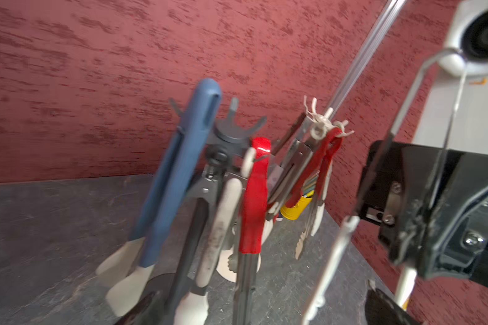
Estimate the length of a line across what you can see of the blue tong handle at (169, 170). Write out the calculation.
Actual span ≈ 2.7 cm
Edges: (159, 166), (190, 178)
Apparent span = √((190 - 159)² + (178 - 166)²) = 33 px
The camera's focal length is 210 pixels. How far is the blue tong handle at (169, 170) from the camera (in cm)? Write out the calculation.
Depth = focal length · actual span / apparent span = 210 · 2.7 / 33 = 17.2 cm
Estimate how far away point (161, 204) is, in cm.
17.4
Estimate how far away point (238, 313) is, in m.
0.253
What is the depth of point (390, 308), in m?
0.079
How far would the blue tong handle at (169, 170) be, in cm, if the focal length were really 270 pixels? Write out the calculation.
Depth = focal length · actual span / apparent span = 270 · 2.7 / 33 = 22.1 cm
